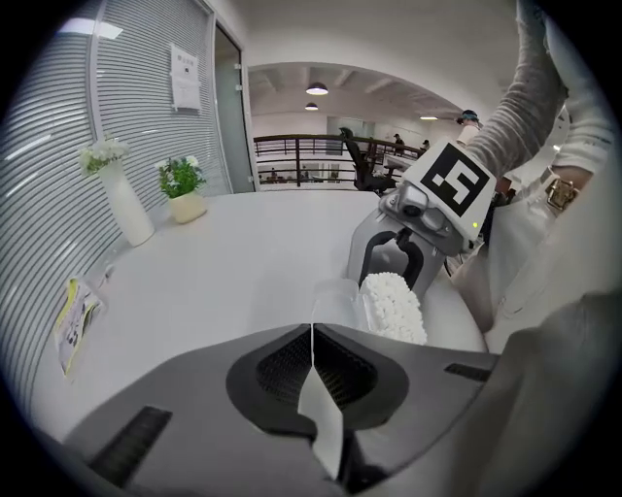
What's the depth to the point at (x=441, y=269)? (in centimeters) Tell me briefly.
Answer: From the viewpoint of this photo, the point at (x=441, y=269) is 22.3 cm away.
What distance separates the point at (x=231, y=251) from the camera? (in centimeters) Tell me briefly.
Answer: Looking through the camera, the point at (x=231, y=251) is about 25.7 cm away.
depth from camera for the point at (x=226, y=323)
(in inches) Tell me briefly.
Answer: Relative to the camera, the point at (x=226, y=323) sits at a depth of 6.2 in.
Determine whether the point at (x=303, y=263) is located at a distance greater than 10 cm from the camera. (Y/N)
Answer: Y.
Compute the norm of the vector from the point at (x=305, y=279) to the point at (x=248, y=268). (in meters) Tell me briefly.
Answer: The straight-line distance between the point at (x=305, y=279) and the point at (x=248, y=268) is 0.097 m.
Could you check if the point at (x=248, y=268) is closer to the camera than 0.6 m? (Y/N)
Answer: Y.
